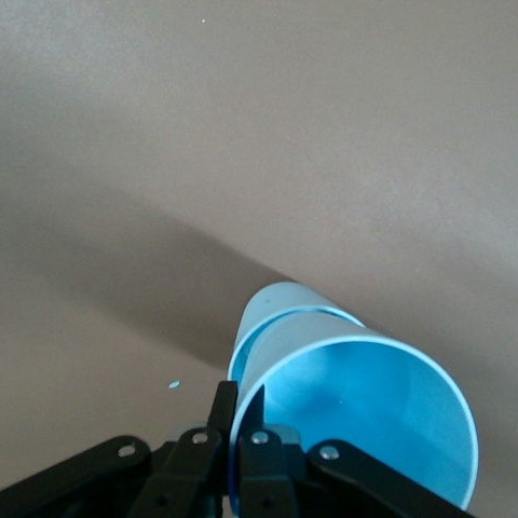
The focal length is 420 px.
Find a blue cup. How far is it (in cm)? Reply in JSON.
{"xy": [341, 380], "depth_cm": 21.8}
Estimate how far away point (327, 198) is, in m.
0.265
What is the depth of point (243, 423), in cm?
12.9
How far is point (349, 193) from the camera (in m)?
0.265
